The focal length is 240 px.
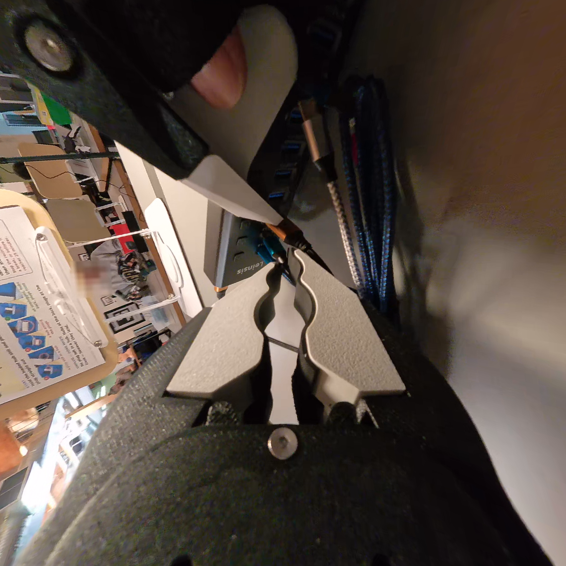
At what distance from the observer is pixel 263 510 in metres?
0.04

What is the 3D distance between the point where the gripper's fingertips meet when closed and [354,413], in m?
0.11

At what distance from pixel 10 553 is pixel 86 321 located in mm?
4064

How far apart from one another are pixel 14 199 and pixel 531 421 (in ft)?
1.91

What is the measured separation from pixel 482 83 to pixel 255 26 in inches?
2.88

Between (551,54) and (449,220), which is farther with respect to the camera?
(449,220)

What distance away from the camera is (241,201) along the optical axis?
0.10 m

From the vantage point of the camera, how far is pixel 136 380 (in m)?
0.07

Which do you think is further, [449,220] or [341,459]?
[449,220]

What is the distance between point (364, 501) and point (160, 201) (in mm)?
420

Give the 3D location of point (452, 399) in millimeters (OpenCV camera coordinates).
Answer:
(45, 31, 62)

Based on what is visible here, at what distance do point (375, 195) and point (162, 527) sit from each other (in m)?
0.12

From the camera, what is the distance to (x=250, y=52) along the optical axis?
7.2 centimetres

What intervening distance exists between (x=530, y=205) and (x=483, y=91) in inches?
1.57

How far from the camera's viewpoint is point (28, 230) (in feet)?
1.17

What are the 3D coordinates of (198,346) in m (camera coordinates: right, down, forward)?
(-0.027, 0.021, 0.077)

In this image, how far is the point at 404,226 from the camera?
110 millimetres

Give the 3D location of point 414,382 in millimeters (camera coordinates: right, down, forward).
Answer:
(37, 28, 67)

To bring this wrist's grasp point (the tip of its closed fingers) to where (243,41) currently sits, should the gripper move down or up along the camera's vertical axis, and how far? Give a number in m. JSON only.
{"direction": "up", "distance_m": 0.055}

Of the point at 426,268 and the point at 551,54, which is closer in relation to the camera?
the point at 551,54

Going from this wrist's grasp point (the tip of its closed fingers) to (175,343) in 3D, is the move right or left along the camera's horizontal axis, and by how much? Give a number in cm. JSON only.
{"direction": "left", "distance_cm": 3.6}

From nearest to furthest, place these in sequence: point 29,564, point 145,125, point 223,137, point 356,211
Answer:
point 29,564
point 145,125
point 223,137
point 356,211

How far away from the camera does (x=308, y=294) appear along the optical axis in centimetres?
10.1

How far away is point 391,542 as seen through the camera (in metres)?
0.04

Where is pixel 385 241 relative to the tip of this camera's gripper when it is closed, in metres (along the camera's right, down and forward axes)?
(0.043, -0.002, -0.052)

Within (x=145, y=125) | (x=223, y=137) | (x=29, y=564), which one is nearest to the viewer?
(x=29, y=564)

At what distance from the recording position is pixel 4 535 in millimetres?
2481
